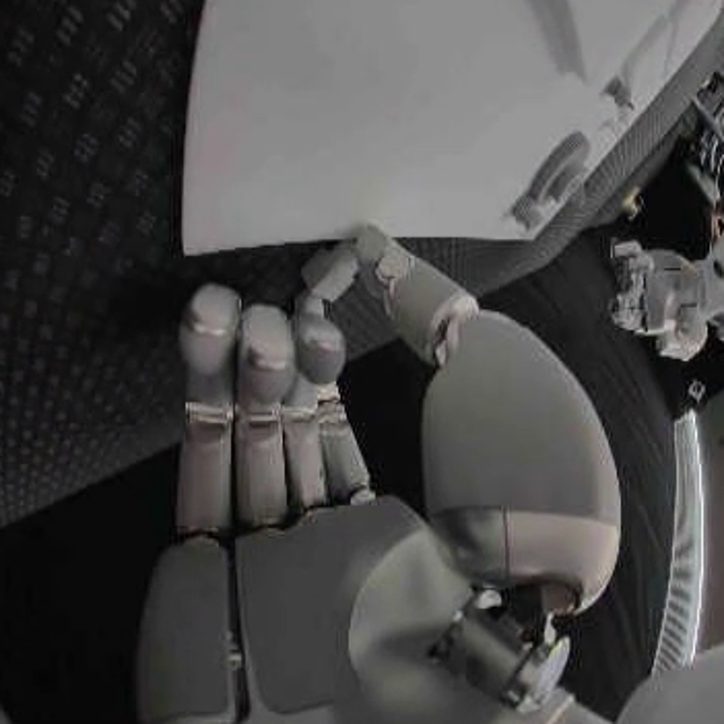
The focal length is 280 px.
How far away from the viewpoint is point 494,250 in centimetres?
27.7

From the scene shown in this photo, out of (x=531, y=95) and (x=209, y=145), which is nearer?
(x=209, y=145)

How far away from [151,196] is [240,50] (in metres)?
0.044

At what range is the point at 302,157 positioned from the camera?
0.077m

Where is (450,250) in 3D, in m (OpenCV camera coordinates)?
(0.073, -0.073, 0.212)

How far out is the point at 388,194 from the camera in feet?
0.368

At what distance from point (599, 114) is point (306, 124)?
0.232m

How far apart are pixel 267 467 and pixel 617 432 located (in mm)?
1631

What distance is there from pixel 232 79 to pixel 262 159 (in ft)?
0.077

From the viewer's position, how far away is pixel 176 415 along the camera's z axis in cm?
16.4

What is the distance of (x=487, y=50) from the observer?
67 mm

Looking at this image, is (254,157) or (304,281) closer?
(254,157)

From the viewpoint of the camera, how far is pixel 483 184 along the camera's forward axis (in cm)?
14.2

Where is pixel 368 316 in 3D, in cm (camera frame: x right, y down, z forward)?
(0.5, -3.0, 22.5)

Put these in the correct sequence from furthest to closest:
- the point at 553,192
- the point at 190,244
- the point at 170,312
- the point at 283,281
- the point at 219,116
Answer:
the point at 553,192, the point at 283,281, the point at 170,312, the point at 190,244, the point at 219,116

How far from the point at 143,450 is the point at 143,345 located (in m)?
0.110

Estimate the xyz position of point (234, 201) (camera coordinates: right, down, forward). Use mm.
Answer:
(-41, -40, 77)

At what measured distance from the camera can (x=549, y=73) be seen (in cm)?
8.4

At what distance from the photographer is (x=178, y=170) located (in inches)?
2.47

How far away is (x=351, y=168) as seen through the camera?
9.0 centimetres

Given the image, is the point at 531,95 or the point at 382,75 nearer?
the point at 382,75

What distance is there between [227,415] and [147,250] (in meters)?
0.053

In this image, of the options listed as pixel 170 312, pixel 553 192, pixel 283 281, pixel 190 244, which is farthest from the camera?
pixel 553 192
